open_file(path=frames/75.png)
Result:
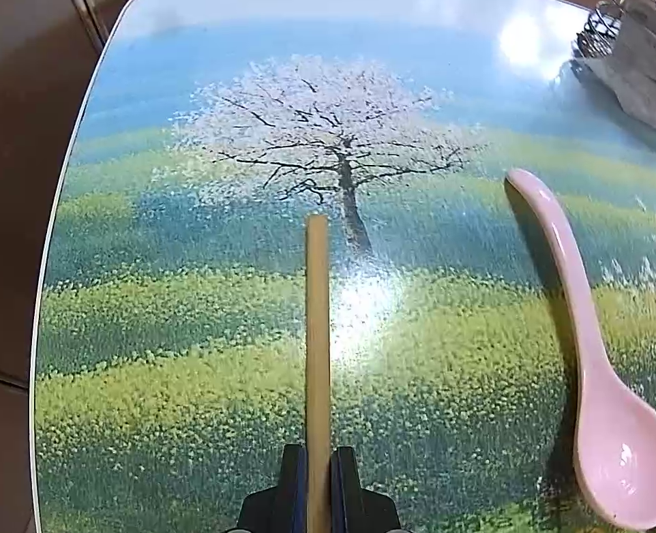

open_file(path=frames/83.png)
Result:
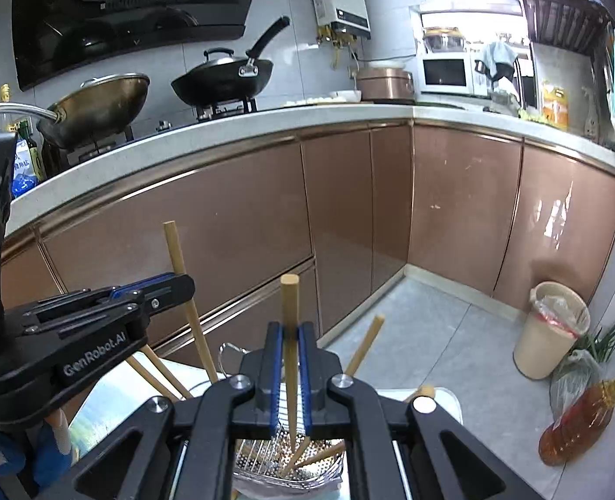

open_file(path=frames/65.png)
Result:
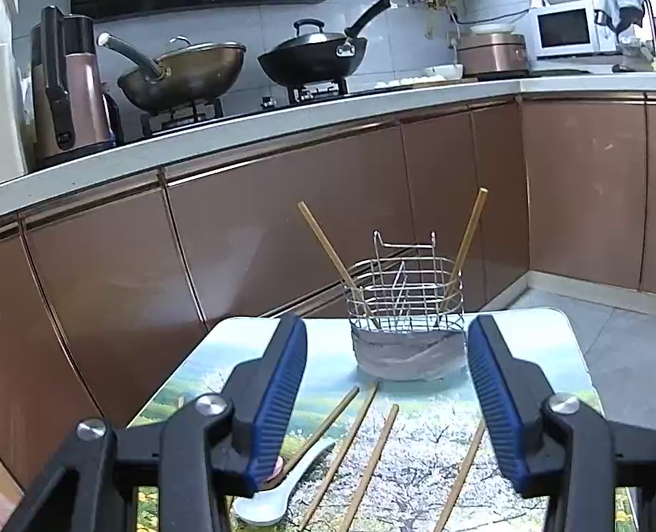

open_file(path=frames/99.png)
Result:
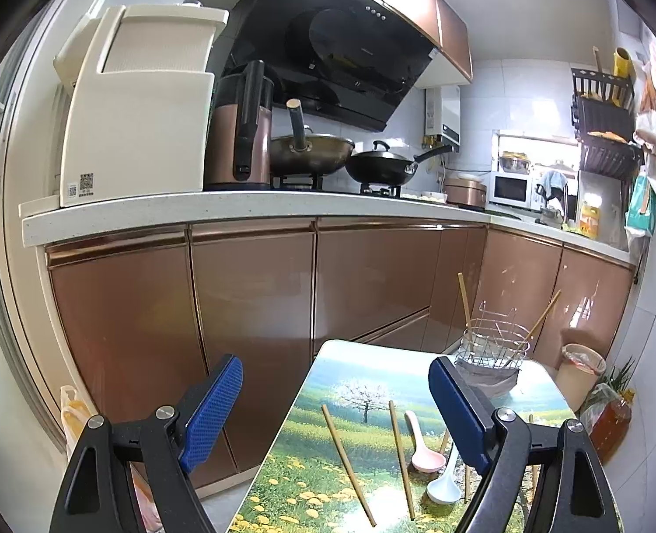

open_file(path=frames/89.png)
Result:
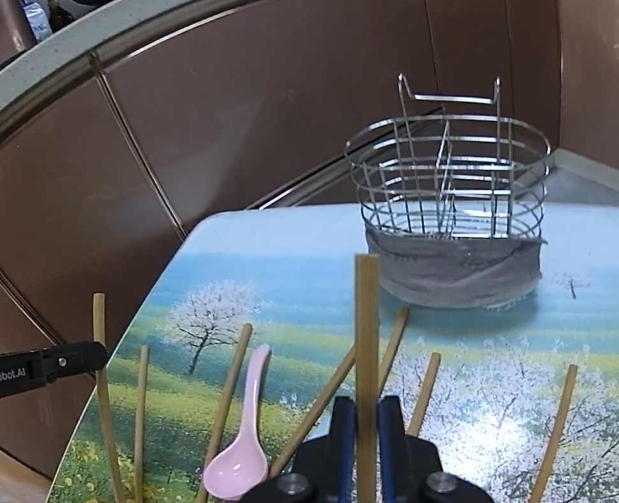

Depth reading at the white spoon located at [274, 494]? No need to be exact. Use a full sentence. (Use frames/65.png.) The depth of the white spoon located at [274, 494] is 38 centimetres.
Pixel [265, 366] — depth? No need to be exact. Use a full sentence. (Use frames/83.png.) Relative to the camera, pixel [265, 366] sits at a depth of 9 centimetres.
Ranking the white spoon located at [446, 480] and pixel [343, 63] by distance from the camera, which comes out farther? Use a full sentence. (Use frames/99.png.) When the white spoon located at [446, 480] and pixel [343, 63] are compared by camera distance, the farther is pixel [343, 63].
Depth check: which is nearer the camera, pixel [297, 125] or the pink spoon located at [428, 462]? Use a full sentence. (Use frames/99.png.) Between pixel [297, 125] and the pink spoon located at [428, 462], the one that comes first in depth is the pink spoon located at [428, 462].
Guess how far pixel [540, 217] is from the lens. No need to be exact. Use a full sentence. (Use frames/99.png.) The estimated depth of pixel [540, 217] from the camera is 139 centimetres.
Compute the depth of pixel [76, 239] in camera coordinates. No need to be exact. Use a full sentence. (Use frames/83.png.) The distance from the camera to pixel [76, 239] is 31 centimetres.
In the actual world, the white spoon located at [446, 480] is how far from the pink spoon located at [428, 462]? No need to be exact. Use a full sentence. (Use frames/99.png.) The direct distance between the white spoon located at [446, 480] and the pink spoon located at [428, 462] works out to 4 centimetres.
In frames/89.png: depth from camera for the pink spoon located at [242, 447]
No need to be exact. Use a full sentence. The z-distance from the camera to the pink spoon located at [242, 447] is 26 centimetres.
